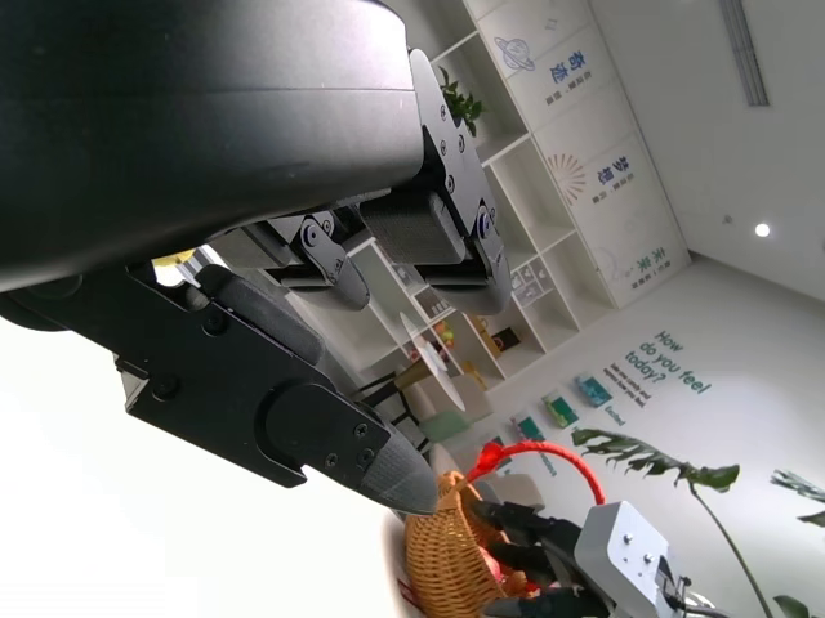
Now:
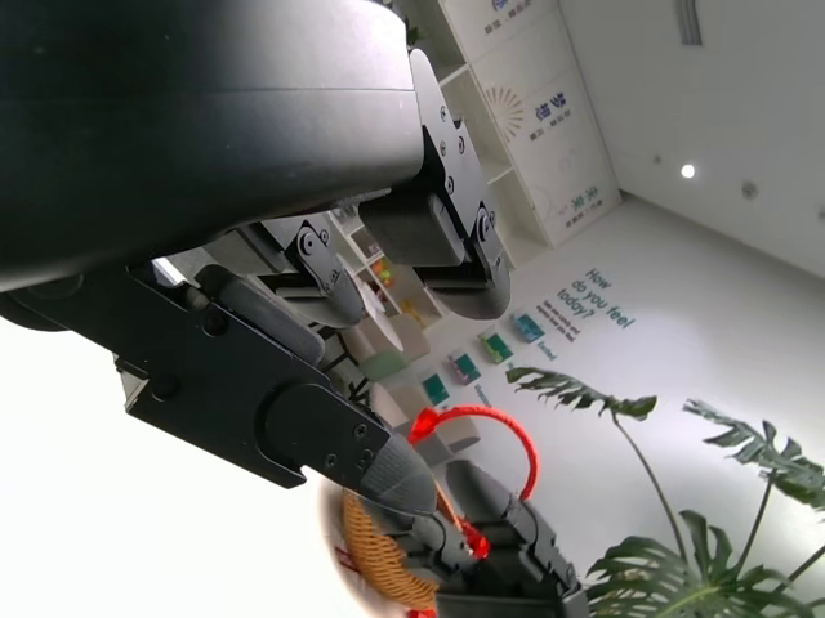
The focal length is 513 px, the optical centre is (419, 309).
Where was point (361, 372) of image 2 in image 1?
[422, 433]
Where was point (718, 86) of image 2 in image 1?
[790, 145]
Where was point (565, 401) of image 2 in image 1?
[636, 466]
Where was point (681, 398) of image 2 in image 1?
[768, 469]
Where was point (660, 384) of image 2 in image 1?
[744, 454]
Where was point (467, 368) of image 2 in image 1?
[530, 432]
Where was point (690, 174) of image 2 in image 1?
[764, 233]
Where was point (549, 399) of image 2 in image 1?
[619, 464]
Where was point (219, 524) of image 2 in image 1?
[292, 535]
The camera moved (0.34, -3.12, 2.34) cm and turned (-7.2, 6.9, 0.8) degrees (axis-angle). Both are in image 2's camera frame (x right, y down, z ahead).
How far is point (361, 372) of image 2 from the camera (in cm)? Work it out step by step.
In image 1: (422, 433)
Lens distortion: small
Corrected for the turn = (422, 433) rotated by (7.2, -6.9, -0.8) degrees = (362, 367)
Parallax in y = 367 − 372 = -5 px, too small to triangulate
Depth by eye ≈ 354.6 cm
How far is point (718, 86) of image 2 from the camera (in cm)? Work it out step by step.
In image 1: (790, 145)
Lens distortion: small
Corrected for the turn = (790, 145) rotated by (7.2, -6.9, -0.8) degrees = (715, 82)
Parallax in y = 82 − 86 = -4 px, too small to triangulate
Depth by eye ≈ 270.0 cm
